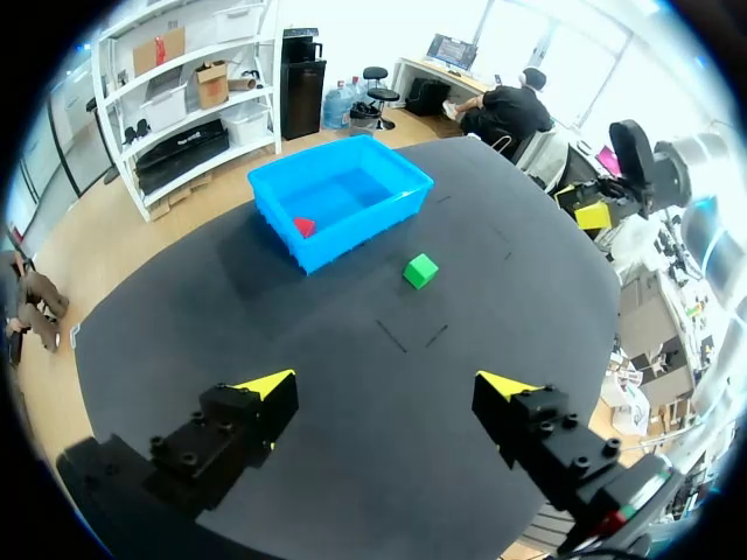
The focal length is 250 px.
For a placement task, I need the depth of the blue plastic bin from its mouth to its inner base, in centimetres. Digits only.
6.8
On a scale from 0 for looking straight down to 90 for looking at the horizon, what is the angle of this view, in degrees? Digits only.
32
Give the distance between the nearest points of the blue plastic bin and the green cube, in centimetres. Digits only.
6.1
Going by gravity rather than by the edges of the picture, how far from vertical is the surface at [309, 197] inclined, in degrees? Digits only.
85
